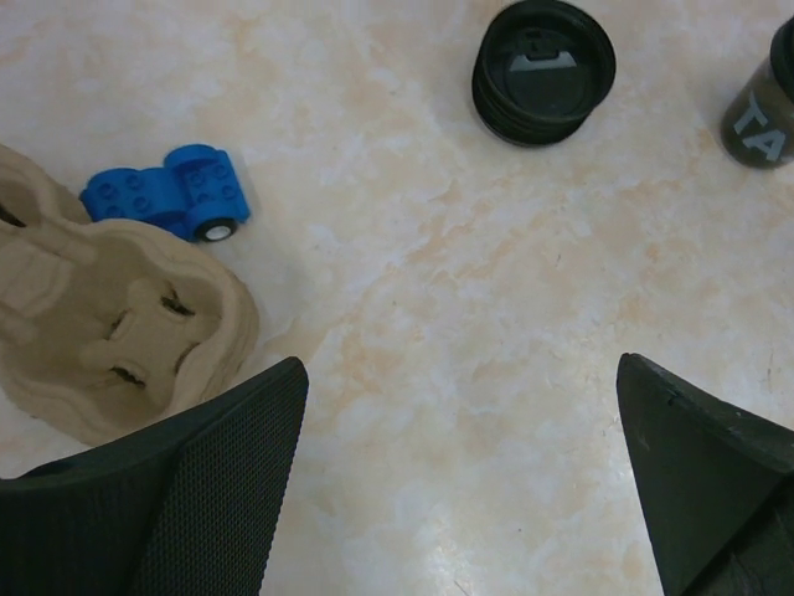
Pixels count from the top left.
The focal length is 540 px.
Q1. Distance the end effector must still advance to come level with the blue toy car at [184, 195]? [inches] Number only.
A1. 7.4

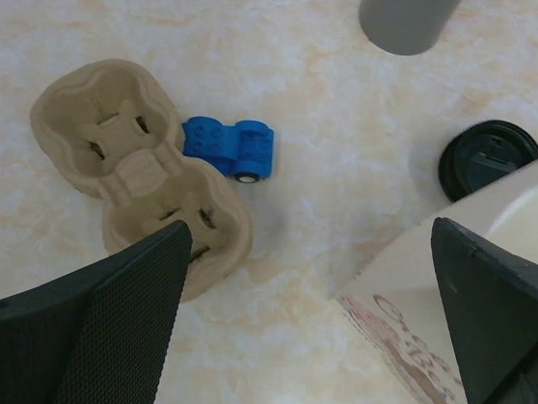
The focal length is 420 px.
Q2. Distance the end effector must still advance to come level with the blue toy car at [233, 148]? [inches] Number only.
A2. 7.9

